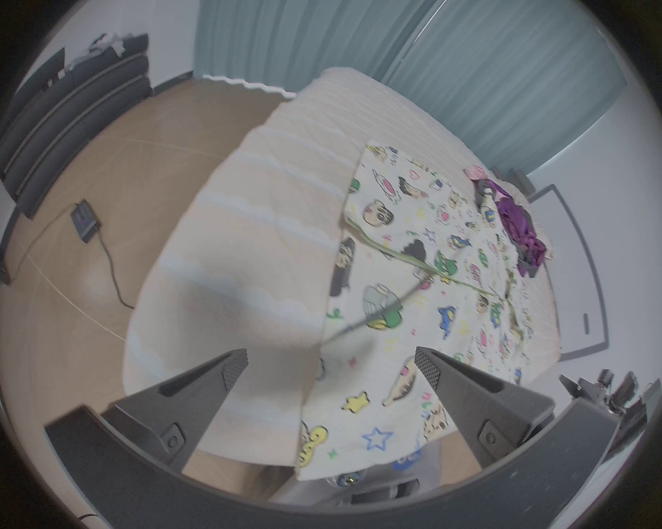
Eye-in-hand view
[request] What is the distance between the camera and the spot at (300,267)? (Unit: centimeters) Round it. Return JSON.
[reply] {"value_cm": 15}
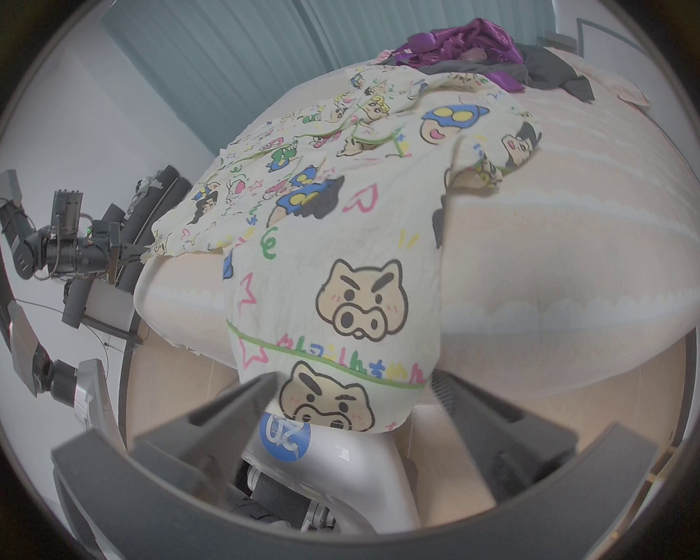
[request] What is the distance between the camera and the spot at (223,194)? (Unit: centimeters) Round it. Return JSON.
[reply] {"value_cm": 24}
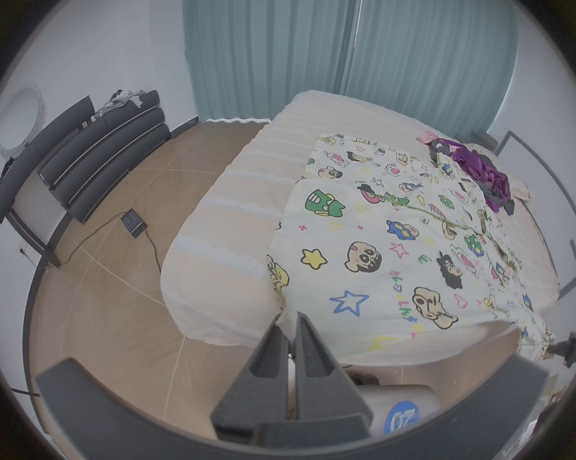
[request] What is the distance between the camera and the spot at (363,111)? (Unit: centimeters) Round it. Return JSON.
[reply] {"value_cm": 67}
